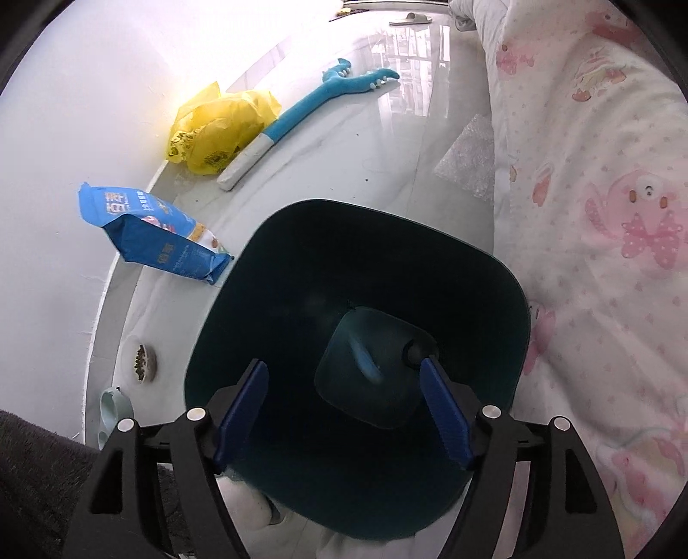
**Question:** Please give distance of point (x=503, y=129) from point (x=538, y=146).
A) 3.6 inches B) 7.7 inches C) 5.3 inches D) 2.5 inches
**Answer:** C

**Question:** If I'm looking through this camera, how far away is point (x=330, y=189)?
A) 52.9 inches B) 82.9 inches C) 33.8 inches D) 21.6 inches
**Answer:** D

**Question:** Quick one: depth of point (x=178, y=143)?
A) 20.0 inches B) 10.3 inches C) 38.8 inches D) 5.3 inches
**Answer:** A

**Question:** Tell me if point (x=503, y=129) is nearer to the camera than 20 inches.
A) Yes B) No
**Answer:** A

